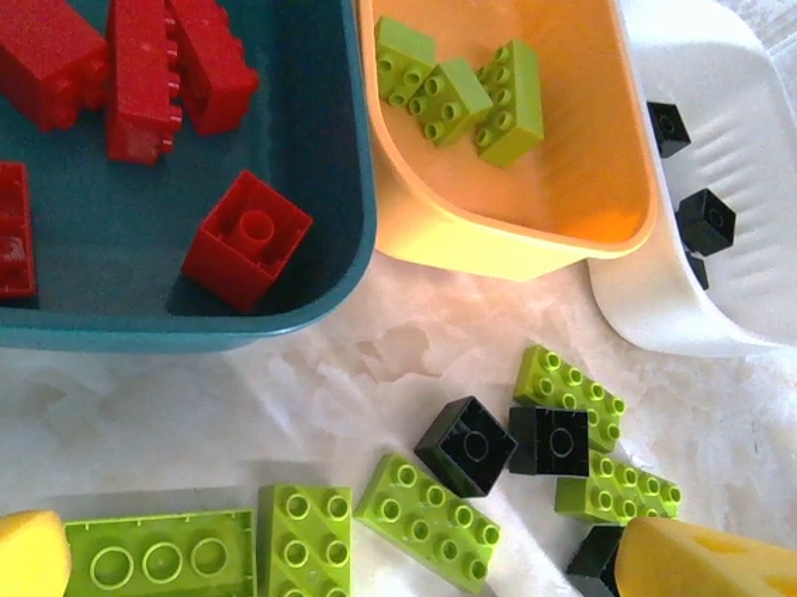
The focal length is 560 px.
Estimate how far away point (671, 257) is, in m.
0.270
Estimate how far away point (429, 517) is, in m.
0.235
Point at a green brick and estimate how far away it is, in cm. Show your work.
Pixel: (405, 506)
Edges: (371, 482), (488, 564)
Apparent span = sqrt((488 - 371)**2 + (564 - 482)**2) = 143 px
Real span ~ 6.2 cm
Distance = focal length * real span / apparent span = 560 * 6.2 / 143 = 24.3 cm
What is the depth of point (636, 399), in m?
0.322
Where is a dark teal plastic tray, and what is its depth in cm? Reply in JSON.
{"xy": [114, 225], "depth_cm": 22.0}
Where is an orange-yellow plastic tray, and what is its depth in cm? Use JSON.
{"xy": [577, 200], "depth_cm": 30.8}
